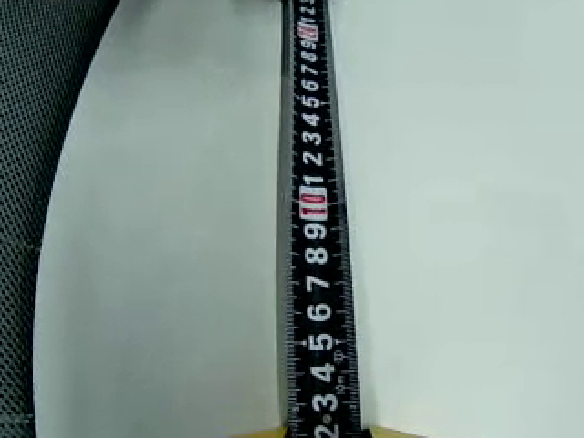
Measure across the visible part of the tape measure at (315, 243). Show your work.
True span ≈ 2.3 cm
Edges: (283, 246), (347, 242)
Span in the image = sqrt((347 - 283)^2 + (246 - 242)^2) = 64 px
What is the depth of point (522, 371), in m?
0.130
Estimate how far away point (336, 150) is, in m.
0.154
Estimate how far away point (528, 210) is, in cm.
15.0
